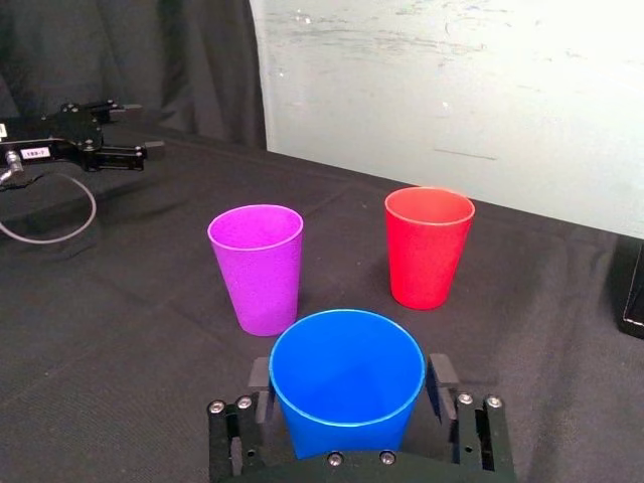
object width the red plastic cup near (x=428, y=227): 53mm
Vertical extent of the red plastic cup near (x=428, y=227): 81mm
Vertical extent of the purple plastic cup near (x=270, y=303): 81mm
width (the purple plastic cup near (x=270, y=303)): 52mm
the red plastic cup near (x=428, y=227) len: 95mm
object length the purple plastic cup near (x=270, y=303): 95mm
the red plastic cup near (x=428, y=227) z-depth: 264mm
